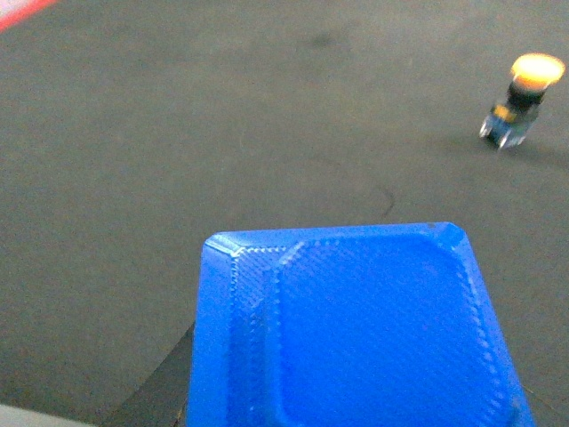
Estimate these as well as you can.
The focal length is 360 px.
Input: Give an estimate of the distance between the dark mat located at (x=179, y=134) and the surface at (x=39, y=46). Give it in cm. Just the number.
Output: 36.5
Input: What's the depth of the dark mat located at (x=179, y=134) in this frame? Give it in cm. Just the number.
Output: 40.0
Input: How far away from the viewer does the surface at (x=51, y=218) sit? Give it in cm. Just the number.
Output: 32.1
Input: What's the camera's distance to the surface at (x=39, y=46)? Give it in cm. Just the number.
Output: 56.4
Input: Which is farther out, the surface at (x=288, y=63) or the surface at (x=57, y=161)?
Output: surface at (x=288, y=63)
